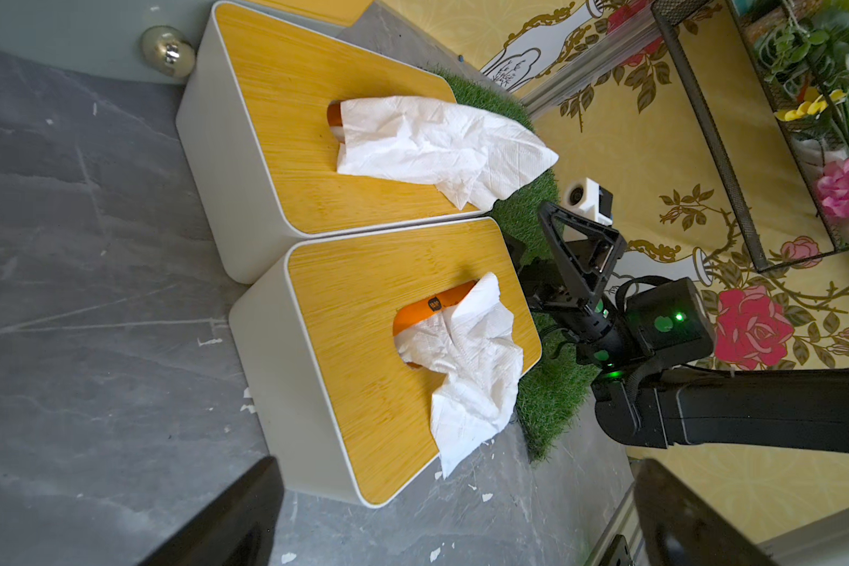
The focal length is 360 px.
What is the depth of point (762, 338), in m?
0.584
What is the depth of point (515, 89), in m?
0.788
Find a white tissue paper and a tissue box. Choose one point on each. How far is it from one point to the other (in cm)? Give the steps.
White tissue paper: at (419, 140), depth ≈ 21.9 cm
Tissue box: at (340, 399), depth ≈ 17.3 cm
Offset across the image ≈ 13.6 cm
Depth offset = 21.9 - 17.3 = 4.6 cm
Distance = √(offset across the image² + depth offset²) = √(13.6² + 4.6²) = 14.4 cm
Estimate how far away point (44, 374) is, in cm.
16.9
